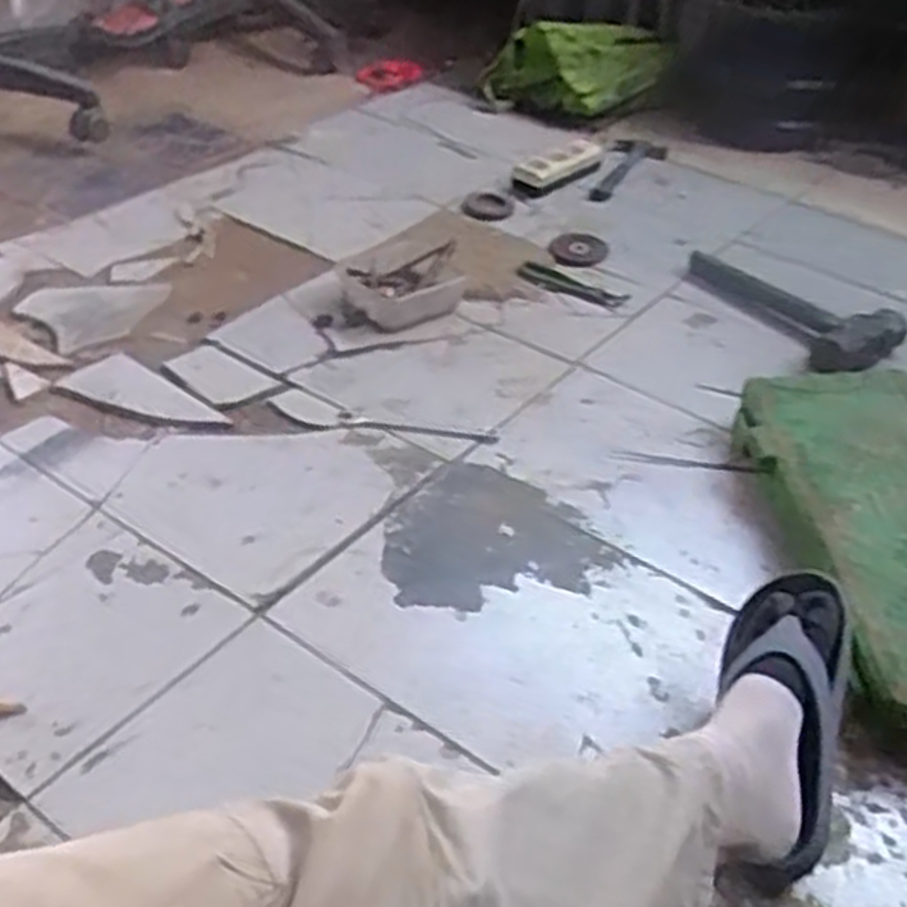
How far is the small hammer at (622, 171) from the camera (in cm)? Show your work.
Edges: (588, 200), (664, 145)
Physical size across the line of sight ≈ 16.5 cm
Size in pixels = √((664 - 588)² + (200 - 145)²) = 94 px
Focal length ≈ 1050 px
Distance from the camera = focal length · physical size / size in pixels = 1050 · 16.5 / 94 = 184.3 cm
